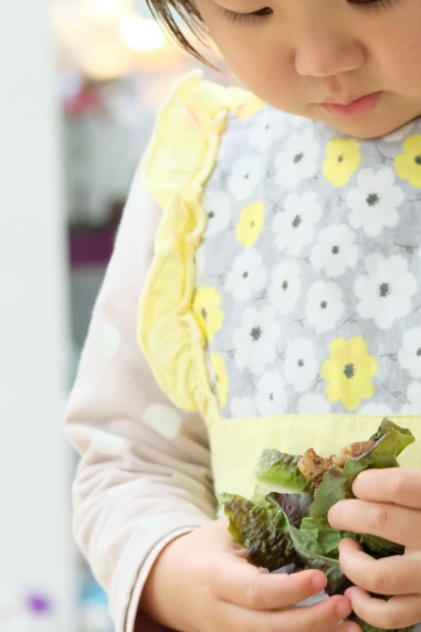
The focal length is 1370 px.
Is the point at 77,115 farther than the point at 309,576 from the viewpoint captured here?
Yes

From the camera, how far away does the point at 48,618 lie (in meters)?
1.95

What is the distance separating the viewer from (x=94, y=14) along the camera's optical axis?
2314mm

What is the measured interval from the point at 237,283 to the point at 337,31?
0.21 meters

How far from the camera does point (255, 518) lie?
2.18 feet

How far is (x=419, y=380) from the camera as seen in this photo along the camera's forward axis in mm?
770

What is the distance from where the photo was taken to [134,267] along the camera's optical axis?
2.92 ft

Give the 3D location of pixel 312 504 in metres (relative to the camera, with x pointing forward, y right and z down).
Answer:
(0.66, 0.05, 0.09)

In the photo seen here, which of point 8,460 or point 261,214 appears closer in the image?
point 261,214

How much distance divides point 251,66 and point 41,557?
1.35 m

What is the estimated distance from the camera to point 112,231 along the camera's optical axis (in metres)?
2.20

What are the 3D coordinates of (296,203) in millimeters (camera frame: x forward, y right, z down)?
(856, 54, -70)

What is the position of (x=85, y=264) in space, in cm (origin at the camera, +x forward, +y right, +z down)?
(222, -20, -8)

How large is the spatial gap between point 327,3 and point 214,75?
46 centimetres

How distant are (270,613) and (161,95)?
165 cm

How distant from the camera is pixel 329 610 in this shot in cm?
66

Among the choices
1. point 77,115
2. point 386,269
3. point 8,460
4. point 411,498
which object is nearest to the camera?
point 411,498

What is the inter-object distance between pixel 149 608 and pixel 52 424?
1198 millimetres

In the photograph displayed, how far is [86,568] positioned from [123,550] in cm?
150

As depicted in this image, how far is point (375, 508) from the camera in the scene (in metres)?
0.63

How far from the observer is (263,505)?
666 mm

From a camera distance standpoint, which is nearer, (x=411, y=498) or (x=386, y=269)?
(x=411, y=498)

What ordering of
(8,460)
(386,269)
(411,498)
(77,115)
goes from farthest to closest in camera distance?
(77,115)
(8,460)
(386,269)
(411,498)
